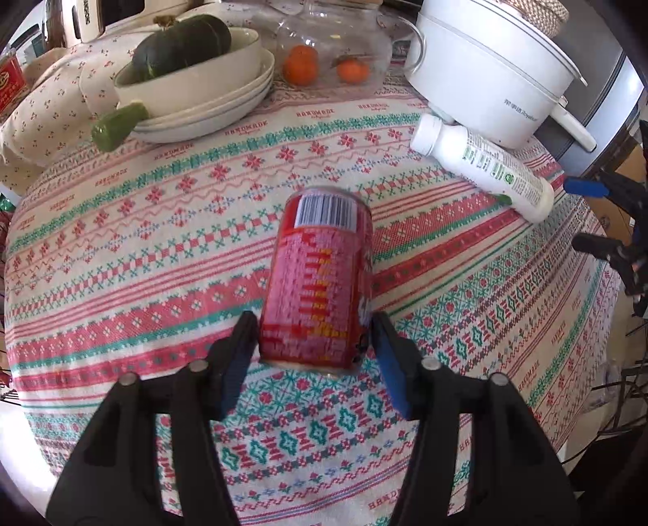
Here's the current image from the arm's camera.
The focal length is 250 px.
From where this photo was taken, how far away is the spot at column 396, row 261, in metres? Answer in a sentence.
The z-distance from the camera to the spot at column 396, row 261 is 0.169 metres.
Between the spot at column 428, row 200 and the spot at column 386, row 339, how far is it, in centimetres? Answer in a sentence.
The 3D distance between the spot at column 386, row 339 and the spot at column 428, row 200 comes to 15.1 centimetres.
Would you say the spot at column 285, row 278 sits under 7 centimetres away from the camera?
No
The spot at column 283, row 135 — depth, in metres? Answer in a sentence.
Along the camera's viewing axis, the spot at column 283, row 135 is 0.213 metres out.
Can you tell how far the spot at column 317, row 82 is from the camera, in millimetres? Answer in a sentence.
The distance from the camera to the spot at column 317, row 82 is 258 millimetres.
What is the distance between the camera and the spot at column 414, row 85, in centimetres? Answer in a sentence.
The spot at column 414, row 85 sits 28.0 centimetres from the camera.
